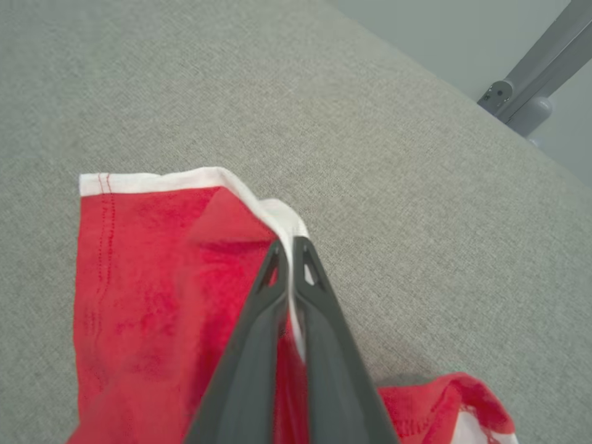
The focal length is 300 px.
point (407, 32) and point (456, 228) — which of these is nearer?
point (456, 228)

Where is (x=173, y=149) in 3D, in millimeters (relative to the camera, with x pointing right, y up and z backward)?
(-82, 49, -199)

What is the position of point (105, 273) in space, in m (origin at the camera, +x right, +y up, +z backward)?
(-0.105, -0.028, -0.160)

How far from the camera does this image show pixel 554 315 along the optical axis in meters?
0.20

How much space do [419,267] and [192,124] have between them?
178mm

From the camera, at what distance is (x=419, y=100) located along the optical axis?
0.849 feet

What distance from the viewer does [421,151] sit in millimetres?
232

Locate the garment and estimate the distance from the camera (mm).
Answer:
(156, 271), 162 mm

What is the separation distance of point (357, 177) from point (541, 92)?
0.47 m

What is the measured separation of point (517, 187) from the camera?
9.34 inches

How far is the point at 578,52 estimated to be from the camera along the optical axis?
1.369 feet

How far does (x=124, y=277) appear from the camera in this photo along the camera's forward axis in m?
0.16

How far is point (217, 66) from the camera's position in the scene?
0.770 feet

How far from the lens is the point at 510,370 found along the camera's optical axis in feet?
0.58

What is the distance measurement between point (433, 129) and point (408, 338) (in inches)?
6.42

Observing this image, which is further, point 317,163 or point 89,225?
point 317,163

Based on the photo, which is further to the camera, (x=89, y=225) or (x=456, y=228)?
(x=456, y=228)

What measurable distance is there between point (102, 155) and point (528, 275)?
11.44 inches
